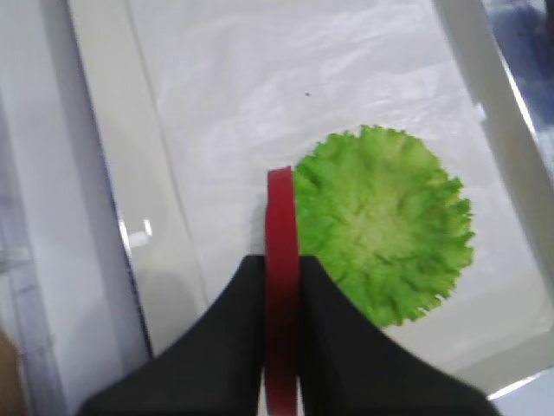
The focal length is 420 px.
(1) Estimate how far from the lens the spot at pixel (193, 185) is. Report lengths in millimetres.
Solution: 258
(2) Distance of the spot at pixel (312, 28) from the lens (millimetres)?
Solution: 287
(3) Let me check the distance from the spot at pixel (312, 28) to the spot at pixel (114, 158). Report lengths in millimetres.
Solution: 154
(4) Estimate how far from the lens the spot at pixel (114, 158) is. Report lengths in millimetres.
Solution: 255
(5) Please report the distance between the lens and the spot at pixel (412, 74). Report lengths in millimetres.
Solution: 288
